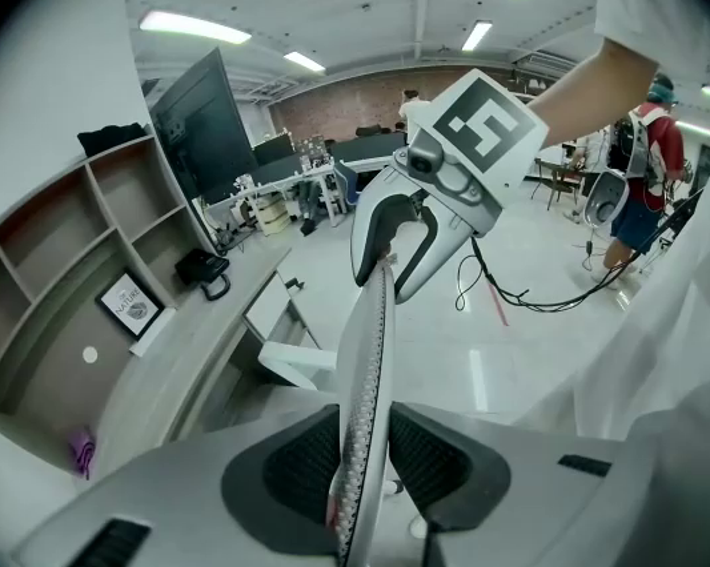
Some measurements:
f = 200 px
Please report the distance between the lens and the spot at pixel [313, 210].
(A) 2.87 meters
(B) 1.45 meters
(A) 2.87 meters
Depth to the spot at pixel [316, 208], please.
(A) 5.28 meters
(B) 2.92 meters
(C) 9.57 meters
(B) 2.92 meters
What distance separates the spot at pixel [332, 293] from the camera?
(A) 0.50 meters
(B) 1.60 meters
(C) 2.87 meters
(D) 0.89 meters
(B) 1.60 meters
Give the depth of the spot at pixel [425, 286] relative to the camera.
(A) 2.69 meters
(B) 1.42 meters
(B) 1.42 meters
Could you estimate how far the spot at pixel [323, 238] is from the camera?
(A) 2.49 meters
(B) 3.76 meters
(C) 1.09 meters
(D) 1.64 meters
(A) 2.49 meters
